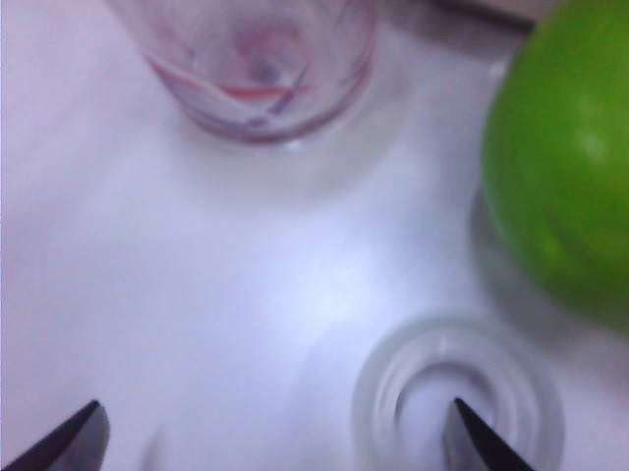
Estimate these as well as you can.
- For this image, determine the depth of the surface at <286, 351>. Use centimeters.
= 13.1
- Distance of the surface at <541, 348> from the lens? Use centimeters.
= 12.3
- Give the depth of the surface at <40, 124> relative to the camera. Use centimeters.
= 17.7
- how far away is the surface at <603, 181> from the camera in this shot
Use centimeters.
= 7.7
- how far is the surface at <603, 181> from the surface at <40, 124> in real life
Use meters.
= 0.190
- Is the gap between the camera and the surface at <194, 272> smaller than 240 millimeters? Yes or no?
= Yes
